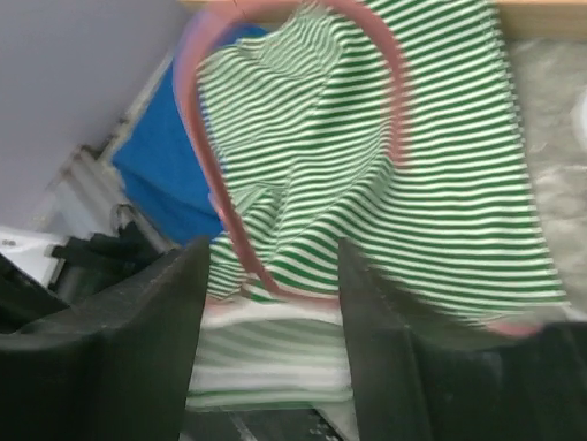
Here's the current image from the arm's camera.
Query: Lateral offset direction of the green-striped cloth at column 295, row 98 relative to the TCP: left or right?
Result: right
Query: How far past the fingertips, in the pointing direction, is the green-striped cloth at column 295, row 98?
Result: 12.3in
